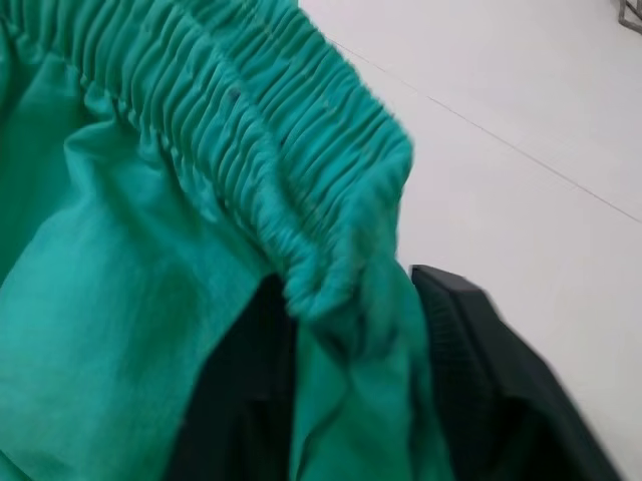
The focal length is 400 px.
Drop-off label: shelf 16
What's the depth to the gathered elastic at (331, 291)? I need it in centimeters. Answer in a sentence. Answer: The camera is separated from the gathered elastic at (331, 291) by 6.9 centimeters.
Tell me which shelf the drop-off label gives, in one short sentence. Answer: The drop-off label gives shelf 16.
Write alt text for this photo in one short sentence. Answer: Green fabric with a gathered edge sits between two dark gripper fingers above a pale surface.
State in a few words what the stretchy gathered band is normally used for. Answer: Holding fabric snugly in place
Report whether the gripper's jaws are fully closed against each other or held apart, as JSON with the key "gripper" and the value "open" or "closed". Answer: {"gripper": "open"}
